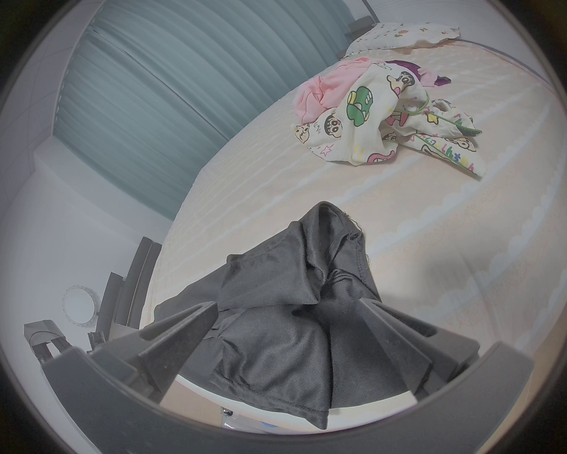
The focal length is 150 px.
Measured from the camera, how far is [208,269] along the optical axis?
1.006 ft

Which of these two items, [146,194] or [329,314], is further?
[146,194]

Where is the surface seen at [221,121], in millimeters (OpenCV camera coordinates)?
(-596, -1022, 1237)

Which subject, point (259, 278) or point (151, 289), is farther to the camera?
point (151, 289)

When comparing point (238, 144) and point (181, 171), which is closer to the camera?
point (238, 144)

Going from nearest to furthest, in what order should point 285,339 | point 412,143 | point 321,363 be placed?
point 321,363 < point 285,339 < point 412,143

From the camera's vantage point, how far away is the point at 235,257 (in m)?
0.221

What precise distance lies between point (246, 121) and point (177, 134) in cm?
75.3

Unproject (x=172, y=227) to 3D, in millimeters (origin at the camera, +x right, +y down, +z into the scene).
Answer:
(-699, 0, 841)

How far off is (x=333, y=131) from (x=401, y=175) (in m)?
0.118

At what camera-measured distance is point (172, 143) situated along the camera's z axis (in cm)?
129.2

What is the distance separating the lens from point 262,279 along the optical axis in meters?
0.168

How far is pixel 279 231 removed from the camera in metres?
0.228

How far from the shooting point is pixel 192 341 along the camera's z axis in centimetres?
6.1

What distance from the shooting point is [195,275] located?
13.12 inches

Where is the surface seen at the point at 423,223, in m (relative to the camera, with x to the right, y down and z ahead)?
(0.134, -0.004, 0.114)

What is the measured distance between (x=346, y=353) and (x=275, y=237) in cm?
15.7

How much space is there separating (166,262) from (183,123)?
140.3 cm

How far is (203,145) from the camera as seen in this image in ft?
4.568

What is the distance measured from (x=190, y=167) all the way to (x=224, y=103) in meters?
0.821

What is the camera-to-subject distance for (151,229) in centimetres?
178.5

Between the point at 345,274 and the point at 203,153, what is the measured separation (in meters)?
1.822

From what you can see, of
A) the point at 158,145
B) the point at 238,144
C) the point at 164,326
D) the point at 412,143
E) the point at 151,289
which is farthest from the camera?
the point at 158,145
